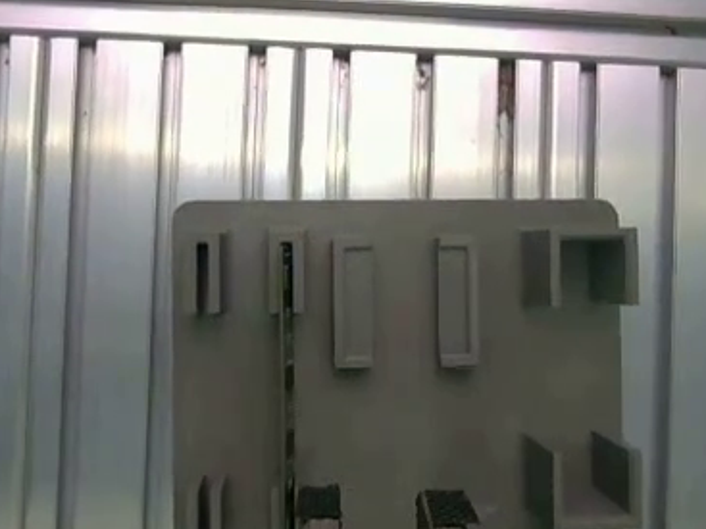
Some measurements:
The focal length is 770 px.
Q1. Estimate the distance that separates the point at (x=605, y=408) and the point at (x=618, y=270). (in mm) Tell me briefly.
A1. As the crow flies, the point at (x=605, y=408) to the point at (x=618, y=270) is 71mm.

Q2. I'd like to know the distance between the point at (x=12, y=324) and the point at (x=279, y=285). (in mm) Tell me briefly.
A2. Measured point to point, the point at (x=12, y=324) and the point at (x=279, y=285) are 127mm apart.

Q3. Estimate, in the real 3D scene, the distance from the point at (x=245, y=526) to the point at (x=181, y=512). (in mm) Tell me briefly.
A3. The real-world distance between the point at (x=245, y=526) and the point at (x=181, y=512) is approximately 29mm.

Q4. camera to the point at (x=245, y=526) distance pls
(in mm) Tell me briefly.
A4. The point at (x=245, y=526) sits 347mm from the camera.

